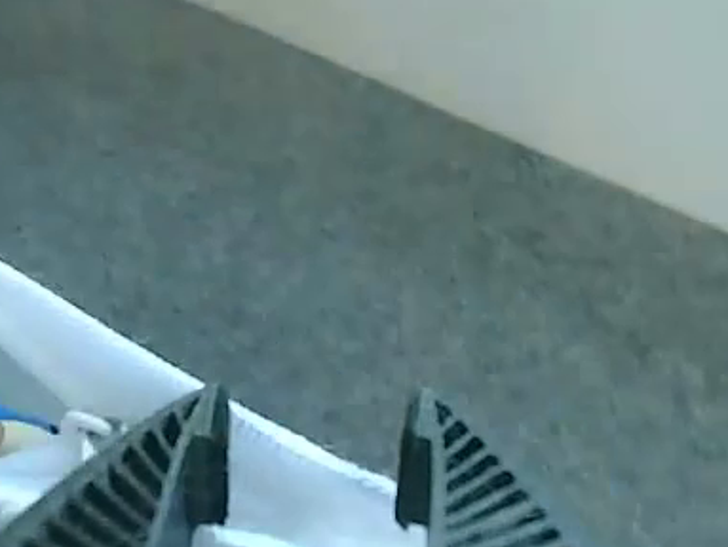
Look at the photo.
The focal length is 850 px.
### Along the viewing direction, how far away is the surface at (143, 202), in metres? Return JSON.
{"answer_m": 0.425}

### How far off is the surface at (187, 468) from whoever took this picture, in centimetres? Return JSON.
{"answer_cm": 11.2}

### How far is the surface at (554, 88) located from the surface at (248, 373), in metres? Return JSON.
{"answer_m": 0.220}

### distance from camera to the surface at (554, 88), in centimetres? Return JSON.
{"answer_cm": 45.0}

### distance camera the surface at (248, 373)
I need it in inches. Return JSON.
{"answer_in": 14.2}

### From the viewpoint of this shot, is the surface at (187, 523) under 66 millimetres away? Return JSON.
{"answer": false}

